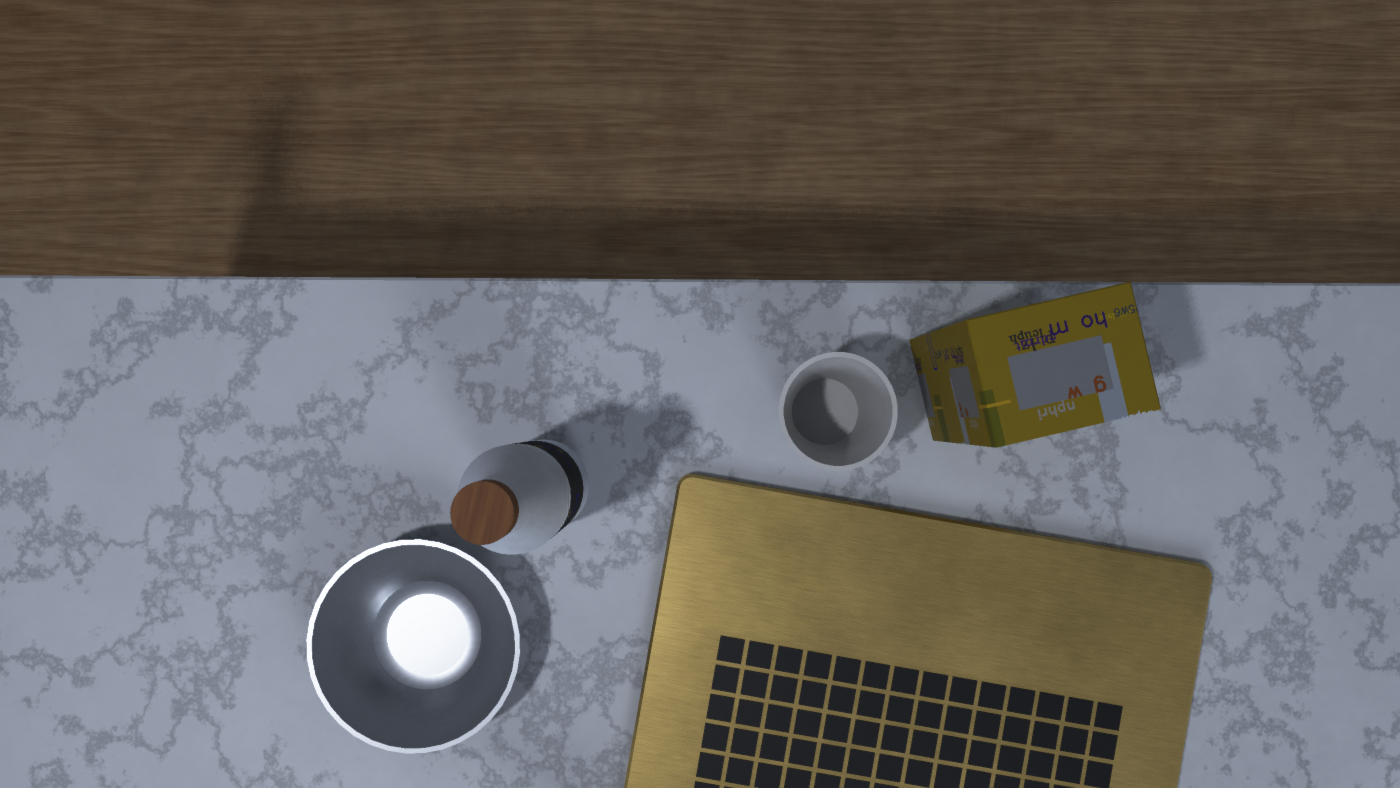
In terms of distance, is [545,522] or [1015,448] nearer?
[545,522]

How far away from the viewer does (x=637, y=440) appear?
2.690ft

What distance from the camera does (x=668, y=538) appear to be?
0.808 meters

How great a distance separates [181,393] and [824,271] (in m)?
0.988

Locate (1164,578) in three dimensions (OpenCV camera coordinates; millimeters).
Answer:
(300, 119, 806)

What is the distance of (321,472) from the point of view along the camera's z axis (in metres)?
0.819

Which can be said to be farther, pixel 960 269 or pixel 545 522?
pixel 960 269

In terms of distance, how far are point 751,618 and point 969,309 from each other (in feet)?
0.811

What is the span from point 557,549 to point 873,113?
101.7cm

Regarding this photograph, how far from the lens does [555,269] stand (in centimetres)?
165.4

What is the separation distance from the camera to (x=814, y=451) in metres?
0.776

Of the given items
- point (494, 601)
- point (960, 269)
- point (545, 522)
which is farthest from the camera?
point (960, 269)

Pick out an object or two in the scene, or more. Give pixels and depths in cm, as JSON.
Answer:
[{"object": "cup", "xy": [838, 411], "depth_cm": 81.6}, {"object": "bottle", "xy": [519, 496], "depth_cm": 61.7}]

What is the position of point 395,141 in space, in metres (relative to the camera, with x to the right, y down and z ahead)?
(-0.404, -0.335, 1.657)

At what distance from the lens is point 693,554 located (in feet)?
2.646

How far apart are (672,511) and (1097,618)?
0.928 feet

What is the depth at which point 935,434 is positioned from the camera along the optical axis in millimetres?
804

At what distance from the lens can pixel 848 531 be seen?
807 millimetres
